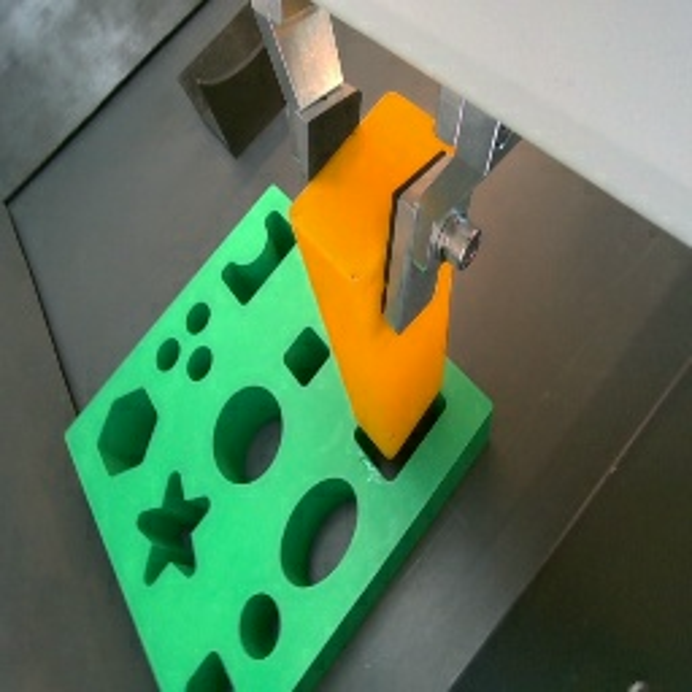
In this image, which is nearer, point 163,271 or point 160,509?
point 160,509

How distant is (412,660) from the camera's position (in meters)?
0.264

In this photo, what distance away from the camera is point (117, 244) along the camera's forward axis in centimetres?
47.1

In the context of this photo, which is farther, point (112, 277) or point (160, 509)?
point (112, 277)

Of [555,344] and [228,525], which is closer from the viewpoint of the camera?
[228,525]

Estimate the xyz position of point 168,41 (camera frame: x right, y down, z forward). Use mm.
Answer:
(-235, -320, 583)

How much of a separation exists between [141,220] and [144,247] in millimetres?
32

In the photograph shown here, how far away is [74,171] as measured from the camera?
0.542 metres

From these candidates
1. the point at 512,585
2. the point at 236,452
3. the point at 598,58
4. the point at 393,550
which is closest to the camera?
the point at 598,58

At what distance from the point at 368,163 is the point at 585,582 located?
196mm

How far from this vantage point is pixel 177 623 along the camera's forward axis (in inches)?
10.27

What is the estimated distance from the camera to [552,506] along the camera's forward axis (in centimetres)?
27.1

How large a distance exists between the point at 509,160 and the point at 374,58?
0.182 metres

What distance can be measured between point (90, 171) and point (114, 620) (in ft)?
1.375

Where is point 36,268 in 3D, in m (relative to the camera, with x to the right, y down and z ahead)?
(-0.357, -0.071, 0.496)

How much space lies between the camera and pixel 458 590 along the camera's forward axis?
0.885ft

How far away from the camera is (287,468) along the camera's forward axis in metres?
0.275

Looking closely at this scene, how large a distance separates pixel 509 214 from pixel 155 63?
497mm

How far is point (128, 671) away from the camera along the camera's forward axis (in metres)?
0.287

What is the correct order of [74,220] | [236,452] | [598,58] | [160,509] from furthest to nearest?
1. [74,220]
2. [236,452]
3. [160,509]
4. [598,58]

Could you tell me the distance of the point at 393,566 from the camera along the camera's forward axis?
0.263 meters

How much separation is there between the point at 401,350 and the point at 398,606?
0.535ft

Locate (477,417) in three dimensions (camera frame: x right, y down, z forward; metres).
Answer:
(0.084, 0.031, 0.254)
